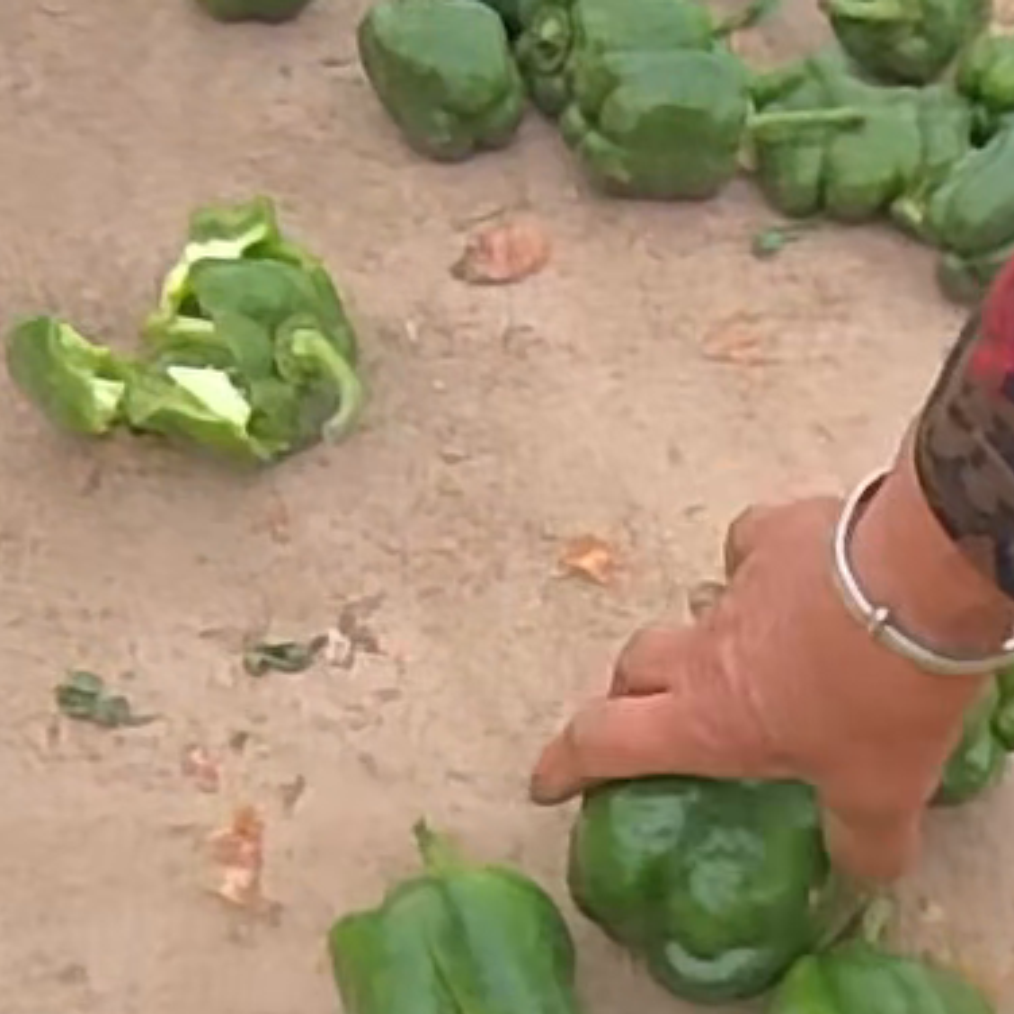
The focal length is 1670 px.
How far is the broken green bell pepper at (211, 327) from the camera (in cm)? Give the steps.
Edges: (6, 338), (357, 338)
Physical size ~ 13.1 cm
Size in the image = 357 - 6 = 351 px
Depth = focal length * physical size / size in the image = 1670 * 13.1 / 351 = 62.3 cm
